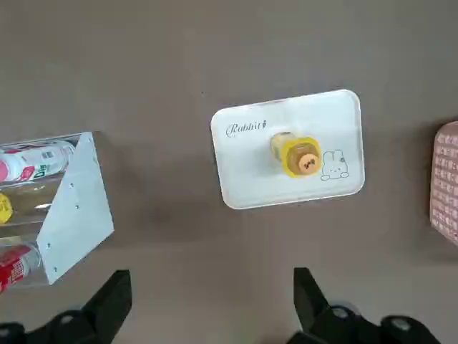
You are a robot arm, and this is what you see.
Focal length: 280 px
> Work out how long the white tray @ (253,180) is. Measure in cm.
Approximately 30.9 cm.
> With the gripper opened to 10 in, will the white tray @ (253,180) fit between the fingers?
Yes.
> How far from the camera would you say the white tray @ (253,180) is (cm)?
The depth is 60.8 cm.
